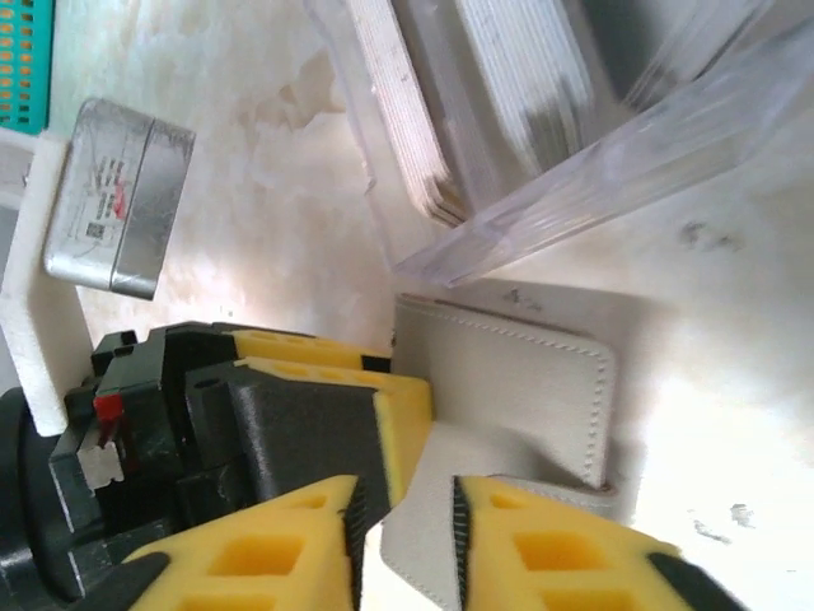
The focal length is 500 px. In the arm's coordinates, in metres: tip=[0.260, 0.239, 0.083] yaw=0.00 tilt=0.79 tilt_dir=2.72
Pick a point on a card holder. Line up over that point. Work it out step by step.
Card holder: at (509, 382)
Where the gripper would land: (565, 410)
Offset right in the image ~ -0.018 m
Offset up in the image ~ 0.005 m
Image right, in the arm's axes = (cos(yaw), sin(yaw)) = (cos(0.00), sin(0.00)) = (1.000, 0.000)
Image up, in the arm's axes = (-sin(yaw), cos(yaw)) = (0.000, 1.000)
Move = offset right * image right + offset up * image up = -0.018 * (1.000, 0.000) + 0.005 * (0.000, 1.000) = (-0.018, 0.005) m
Goal = tip + move = (0.260, 0.239) + (-0.018, 0.005) = (0.242, 0.244) m
Distance to move = sqrt((-0.018)**2 + 0.005**2) = 0.019 m
Already lined up (within 0.02 m)? 0.019 < 0.02, so yes
